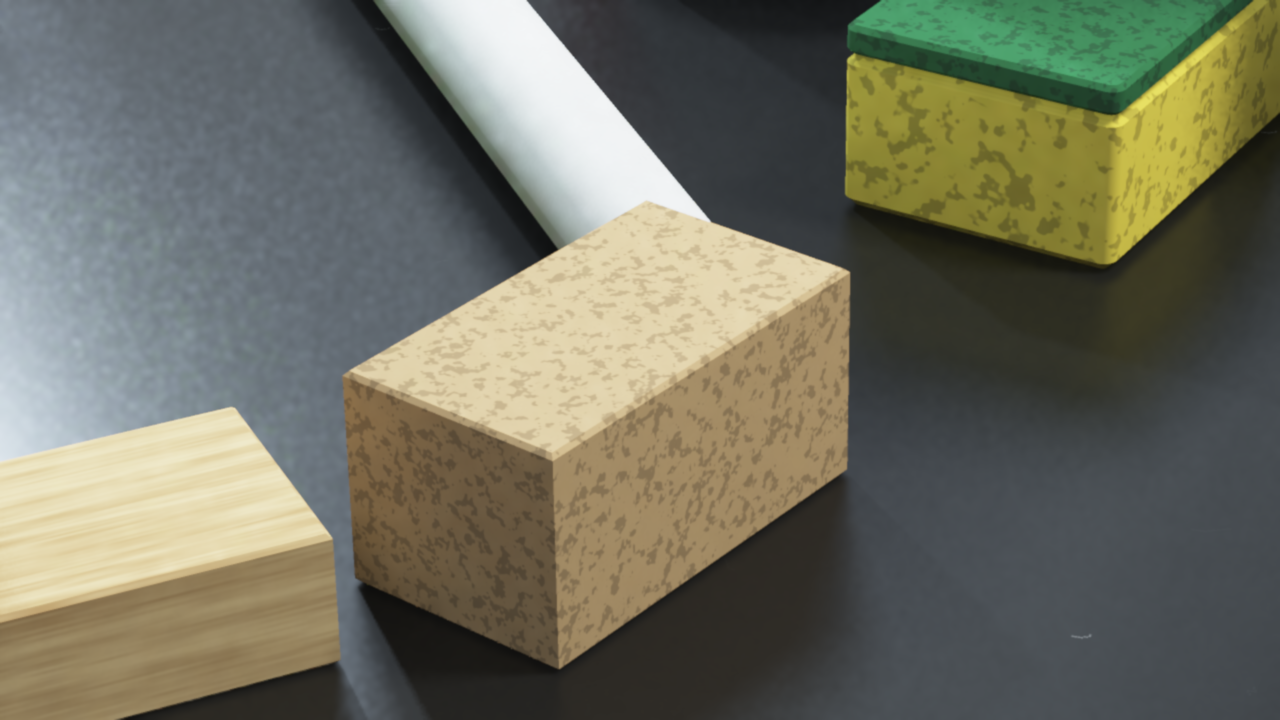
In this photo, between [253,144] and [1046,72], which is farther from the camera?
[253,144]

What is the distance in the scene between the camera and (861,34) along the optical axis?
690 mm

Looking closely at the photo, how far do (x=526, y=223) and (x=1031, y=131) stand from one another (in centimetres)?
9.9

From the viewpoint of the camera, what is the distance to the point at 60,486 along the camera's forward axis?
22.71 inches

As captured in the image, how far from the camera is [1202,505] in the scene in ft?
2.009

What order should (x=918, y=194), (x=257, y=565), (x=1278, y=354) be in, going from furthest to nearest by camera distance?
(x=918, y=194)
(x=1278, y=354)
(x=257, y=565)

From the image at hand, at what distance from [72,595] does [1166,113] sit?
242 mm

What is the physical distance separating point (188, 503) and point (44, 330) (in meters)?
0.110

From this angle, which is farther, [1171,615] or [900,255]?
[900,255]

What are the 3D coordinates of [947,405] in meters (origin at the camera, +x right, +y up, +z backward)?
(0.053, -0.008, -0.642)

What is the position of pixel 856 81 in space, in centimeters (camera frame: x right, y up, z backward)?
(4.1, 5.2, -69.5)

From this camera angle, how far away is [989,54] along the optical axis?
0.679 meters

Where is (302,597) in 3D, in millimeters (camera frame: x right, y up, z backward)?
(-52, -36, -566)

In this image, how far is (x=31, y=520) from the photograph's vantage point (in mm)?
568

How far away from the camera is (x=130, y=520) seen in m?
0.568

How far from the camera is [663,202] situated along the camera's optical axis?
0.656m

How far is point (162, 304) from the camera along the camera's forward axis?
26.73 inches

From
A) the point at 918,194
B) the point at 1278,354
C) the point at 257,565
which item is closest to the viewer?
the point at 257,565

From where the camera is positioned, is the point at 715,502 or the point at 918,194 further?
the point at 918,194

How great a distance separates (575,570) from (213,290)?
5.63 inches

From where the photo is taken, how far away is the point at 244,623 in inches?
22.18

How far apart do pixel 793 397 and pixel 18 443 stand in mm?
136

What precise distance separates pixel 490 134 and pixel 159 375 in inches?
3.48
